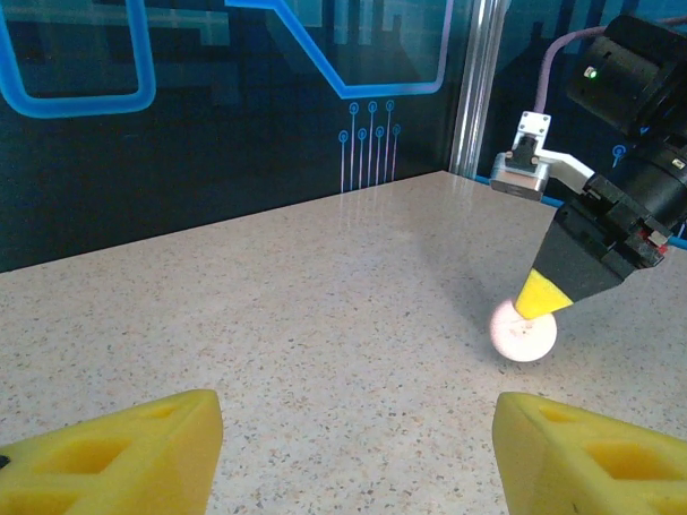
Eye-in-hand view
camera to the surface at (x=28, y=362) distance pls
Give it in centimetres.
~32.2 cm

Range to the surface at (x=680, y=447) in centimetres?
~6.4 cm

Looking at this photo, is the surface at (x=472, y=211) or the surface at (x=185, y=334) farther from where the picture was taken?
the surface at (x=472, y=211)

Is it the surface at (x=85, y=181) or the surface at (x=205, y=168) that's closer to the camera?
the surface at (x=85, y=181)

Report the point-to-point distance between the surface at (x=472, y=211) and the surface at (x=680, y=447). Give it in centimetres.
~59.4 cm

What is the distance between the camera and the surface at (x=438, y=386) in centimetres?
~31.8 cm

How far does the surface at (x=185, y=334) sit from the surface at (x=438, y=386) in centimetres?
~20.4 cm

